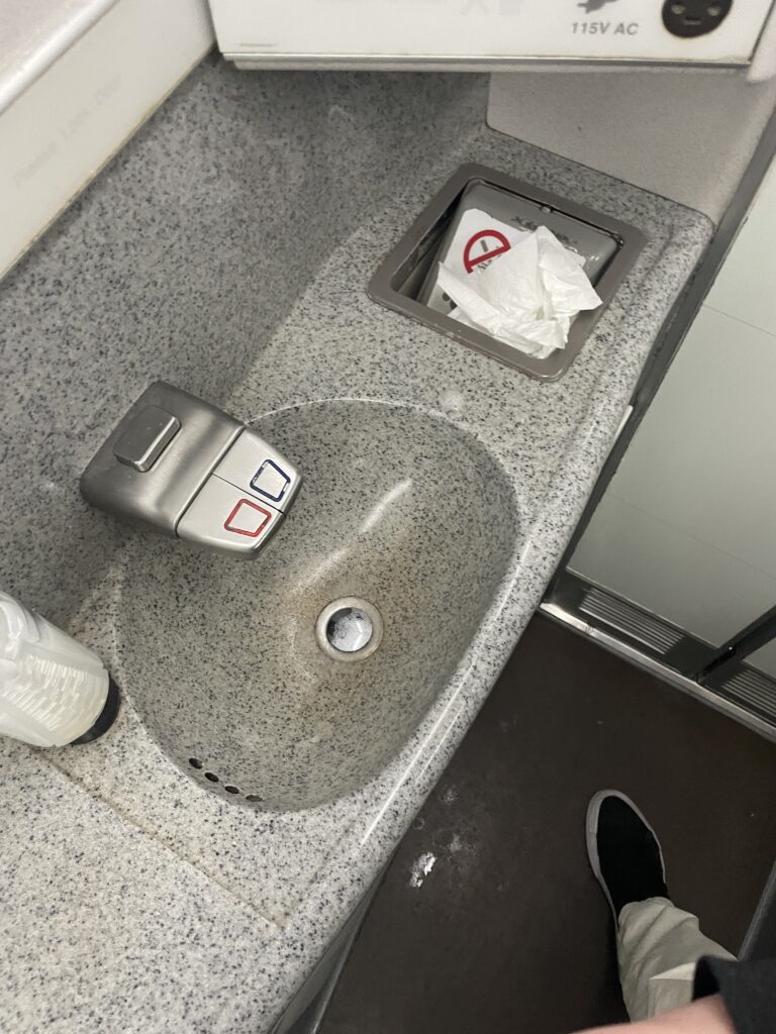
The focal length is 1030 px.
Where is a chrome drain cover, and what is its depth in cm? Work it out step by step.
Location: (349, 629)
Edges: (317, 641), (380, 616)
Size in the image = sqrt((380 - 317)**2 + (641 - 616)**2) = 68 px
Real size ~ 5.1 cm
Distance = focal length * real size / size in the image = 1030 * 5.1 / 68 = 77.2 cm
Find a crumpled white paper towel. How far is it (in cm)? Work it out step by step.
Location: (523, 295)
Edges: (454, 301), (592, 287)
Size in the image = sqrt((592 - 454)**2 + (301 - 287)**2) = 139 px
Real size ~ 10.8 cm
Distance = focal length * real size / size in the image = 1030 * 10.8 / 139 = 80.0 cm
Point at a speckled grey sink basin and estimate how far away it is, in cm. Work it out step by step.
Location: (267, 606)
Edges: (180, 764), (475, 438)
Size in the image = sqrt((475 - 180)**2 + (764 - 438)**2) = 440 px
Real size ~ 32.7 cm
Distance = focal length * real size / size in the image = 1030 * 32.7 / 440 = 76.5 cm
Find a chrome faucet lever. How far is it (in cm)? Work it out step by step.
Location: (192, 474)
Edges: (103, 442), (290, 507)
Size in the image = sqrt((290 - 103)**2 + (507 - 442)**2) = 198 px
Real size ~ 13.3 cm
Distance = focal length * real size / size in the image = 1030 * 13.3 / 198 = 69.2 cm
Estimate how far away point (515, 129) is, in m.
0.884
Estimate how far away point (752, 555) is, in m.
1.054
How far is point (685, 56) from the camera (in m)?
0.623
